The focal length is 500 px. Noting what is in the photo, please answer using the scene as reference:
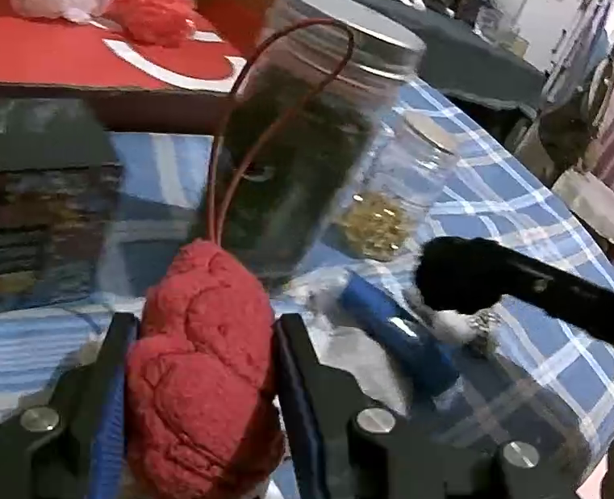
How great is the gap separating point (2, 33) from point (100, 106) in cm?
15.8

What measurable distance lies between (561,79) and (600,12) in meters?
0.429

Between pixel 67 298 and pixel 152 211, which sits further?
pixel 152 211

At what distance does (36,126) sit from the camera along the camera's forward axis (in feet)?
0.441

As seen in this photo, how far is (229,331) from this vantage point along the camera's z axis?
4.16 inches

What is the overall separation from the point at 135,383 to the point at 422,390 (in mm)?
161

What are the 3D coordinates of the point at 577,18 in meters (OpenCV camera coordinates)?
(1.267, -0.963, 1.807)

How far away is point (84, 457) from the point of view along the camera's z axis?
0.224 ft

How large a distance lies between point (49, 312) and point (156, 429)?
0.093 meters

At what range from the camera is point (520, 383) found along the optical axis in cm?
26.3

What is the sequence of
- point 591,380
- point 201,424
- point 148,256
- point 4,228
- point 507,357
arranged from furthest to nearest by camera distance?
1. point 591,380
2. point 507,357
3. point 148,256
4. point 4,228
5. point 201,424

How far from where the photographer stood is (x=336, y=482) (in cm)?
7.3

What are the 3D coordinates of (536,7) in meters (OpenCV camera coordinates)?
(0.984, -0.930, 1.695)

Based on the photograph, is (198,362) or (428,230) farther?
(428,230)

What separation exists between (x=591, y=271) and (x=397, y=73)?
0.375 meters

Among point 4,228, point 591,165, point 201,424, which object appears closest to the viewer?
point 201,424

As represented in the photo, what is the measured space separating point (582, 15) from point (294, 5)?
2.294 m

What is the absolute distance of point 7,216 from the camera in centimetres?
12.6

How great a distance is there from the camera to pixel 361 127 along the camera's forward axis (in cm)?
17.3

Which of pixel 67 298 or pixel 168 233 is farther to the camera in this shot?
pixel 168 233

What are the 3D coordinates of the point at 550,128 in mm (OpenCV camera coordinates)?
(1153, -515, 2054)

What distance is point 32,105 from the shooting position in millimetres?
140

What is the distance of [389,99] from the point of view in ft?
0.554
